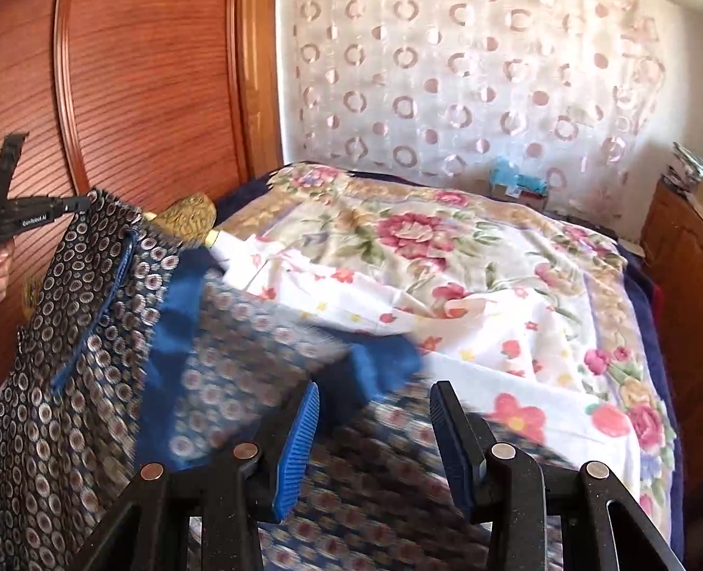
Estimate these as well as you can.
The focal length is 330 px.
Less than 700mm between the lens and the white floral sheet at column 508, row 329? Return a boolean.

true

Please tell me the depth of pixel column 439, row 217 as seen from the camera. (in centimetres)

roughly 99.8cm

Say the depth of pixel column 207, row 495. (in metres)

roughly 0.056m

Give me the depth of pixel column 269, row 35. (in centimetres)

roughly 157.6cm

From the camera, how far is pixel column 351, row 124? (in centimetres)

roughly 184.8cm

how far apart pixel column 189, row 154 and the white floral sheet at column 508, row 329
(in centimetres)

roughly 109.6cm

